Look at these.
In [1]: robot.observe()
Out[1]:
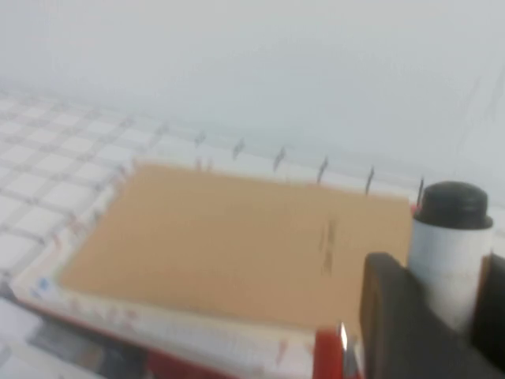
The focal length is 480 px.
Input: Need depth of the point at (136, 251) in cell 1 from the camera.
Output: 0.315 m
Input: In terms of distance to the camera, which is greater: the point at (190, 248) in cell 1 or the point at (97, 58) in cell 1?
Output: The point at (97, 58) in cell 1
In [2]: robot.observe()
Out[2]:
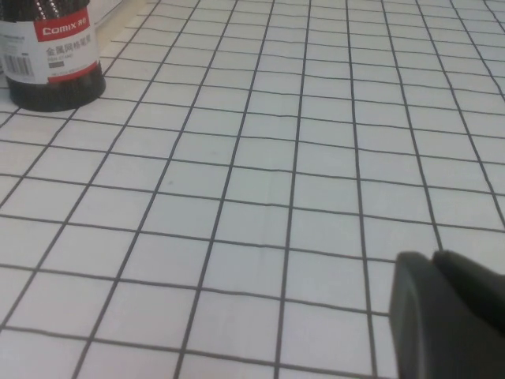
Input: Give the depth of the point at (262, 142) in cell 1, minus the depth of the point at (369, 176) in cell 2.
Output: 0.184 m
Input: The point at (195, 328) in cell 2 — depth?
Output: 0.253 m
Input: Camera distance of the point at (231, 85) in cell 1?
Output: 0.513 m
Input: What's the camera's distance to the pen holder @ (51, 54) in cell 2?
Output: 0.392 m
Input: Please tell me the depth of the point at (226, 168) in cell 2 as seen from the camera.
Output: 0.359 m
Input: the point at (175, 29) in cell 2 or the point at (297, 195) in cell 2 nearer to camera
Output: The point at (297, 195) in cell 2
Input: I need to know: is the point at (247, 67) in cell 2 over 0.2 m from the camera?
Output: Yes
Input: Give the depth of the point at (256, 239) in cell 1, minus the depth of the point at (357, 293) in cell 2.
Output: 0.048 m
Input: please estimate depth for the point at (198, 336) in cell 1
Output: 0.271 m
